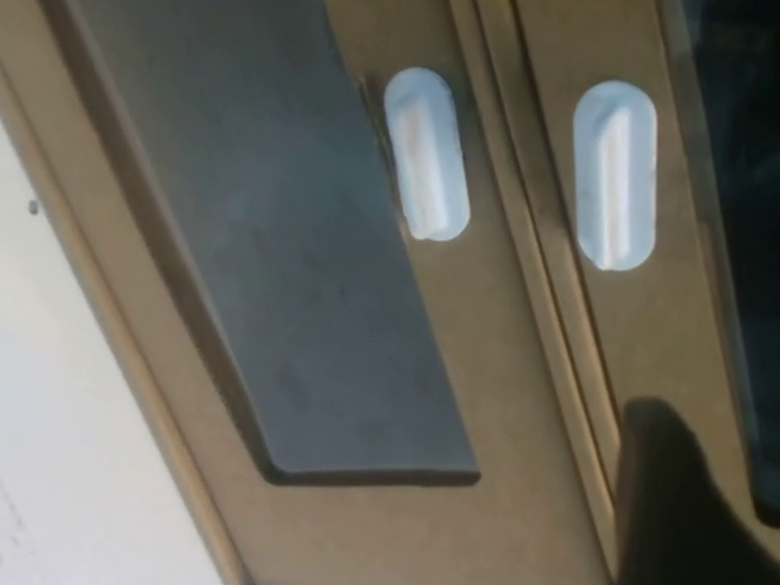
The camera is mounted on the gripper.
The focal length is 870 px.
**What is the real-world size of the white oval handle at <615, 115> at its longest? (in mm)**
I make the white oval handle at <615, 115> about 37 mm.

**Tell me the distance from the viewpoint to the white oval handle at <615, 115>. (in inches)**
6.3 in from the camera.

